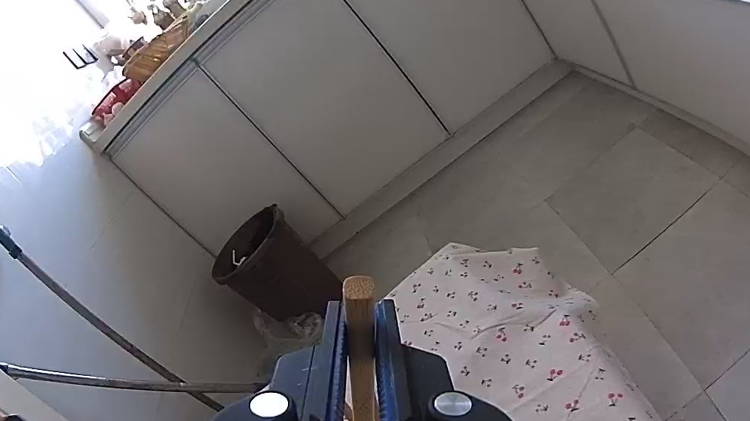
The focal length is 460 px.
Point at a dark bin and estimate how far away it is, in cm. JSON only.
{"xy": [277, 271], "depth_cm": 111.6}
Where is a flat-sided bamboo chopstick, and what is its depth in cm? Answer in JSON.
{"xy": [363, 315], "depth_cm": 11.2}
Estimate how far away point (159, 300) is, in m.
1.06
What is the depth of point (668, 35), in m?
0.62
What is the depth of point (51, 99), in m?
1.10
